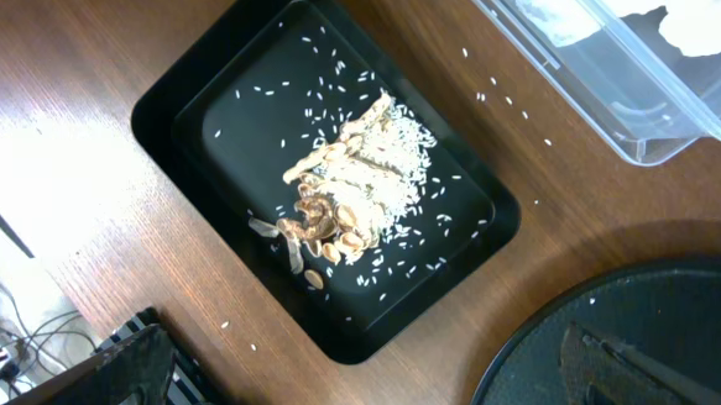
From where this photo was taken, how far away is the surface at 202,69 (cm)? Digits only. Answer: 33.2
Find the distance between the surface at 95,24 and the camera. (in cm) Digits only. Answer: 36.0
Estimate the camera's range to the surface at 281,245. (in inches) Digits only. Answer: 13.7
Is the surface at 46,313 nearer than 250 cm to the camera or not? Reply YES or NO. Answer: YES
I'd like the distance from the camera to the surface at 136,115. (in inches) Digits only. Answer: 12.7
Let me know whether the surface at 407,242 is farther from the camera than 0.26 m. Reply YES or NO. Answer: YES
